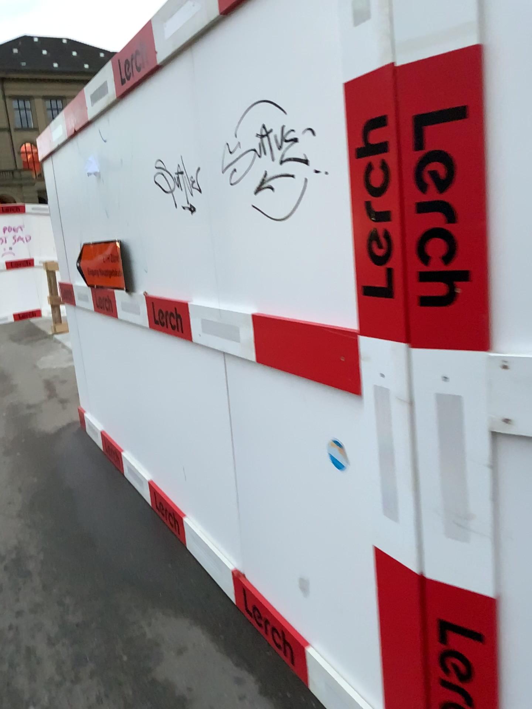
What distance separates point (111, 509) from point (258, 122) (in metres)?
2.27

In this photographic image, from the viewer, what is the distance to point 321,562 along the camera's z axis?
164 cm

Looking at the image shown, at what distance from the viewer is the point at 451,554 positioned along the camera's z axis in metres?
1.17

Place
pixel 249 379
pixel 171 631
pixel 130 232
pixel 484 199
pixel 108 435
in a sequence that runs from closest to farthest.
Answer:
pixel 484 199
pixel 249 379
pixel 171 631
pixel 130 232
pixel 108 435

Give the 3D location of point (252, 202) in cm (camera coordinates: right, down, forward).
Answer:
(-3, -40, 161)

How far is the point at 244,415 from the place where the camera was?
192 cm

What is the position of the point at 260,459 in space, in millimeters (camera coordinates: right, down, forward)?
(-14, 360, 1869)

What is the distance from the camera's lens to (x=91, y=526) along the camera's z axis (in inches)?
115

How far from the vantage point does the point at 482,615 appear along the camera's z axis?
3.65 feet

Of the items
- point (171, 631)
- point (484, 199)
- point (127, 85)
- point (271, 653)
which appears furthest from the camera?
point (127, 85)

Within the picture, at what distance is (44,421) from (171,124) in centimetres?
319

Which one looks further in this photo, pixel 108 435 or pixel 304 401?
pixel 108 435

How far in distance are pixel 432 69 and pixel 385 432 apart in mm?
695

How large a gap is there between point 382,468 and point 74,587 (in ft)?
5.62

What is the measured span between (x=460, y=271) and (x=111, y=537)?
2.30 meters

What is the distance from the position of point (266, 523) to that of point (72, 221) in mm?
2677

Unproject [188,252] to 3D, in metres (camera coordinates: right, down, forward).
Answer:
(-0.27, -0.34, 2.10)

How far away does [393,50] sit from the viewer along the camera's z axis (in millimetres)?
1036

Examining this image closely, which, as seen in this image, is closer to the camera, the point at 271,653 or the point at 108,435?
the point at 271,653

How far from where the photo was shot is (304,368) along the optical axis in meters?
1.49

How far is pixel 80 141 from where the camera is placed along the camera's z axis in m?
3.26

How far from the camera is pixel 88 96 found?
287 cm
